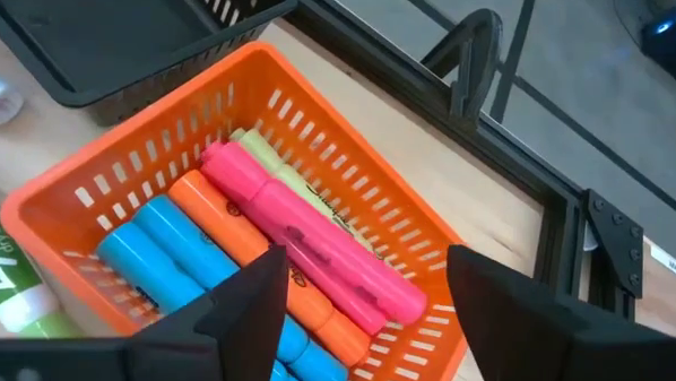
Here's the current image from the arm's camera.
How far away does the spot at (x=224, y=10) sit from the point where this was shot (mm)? About 205 millimetres.
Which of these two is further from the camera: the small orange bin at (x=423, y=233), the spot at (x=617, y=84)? The spot at (x=617, y=84).
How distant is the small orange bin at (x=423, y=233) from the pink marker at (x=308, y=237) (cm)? About 5.4 centimetres.
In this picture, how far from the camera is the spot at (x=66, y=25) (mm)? About 178 millimetres.
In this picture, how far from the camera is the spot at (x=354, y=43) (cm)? About 23.5 centimetres.
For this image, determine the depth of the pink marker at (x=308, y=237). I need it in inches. About 6.6 inches.
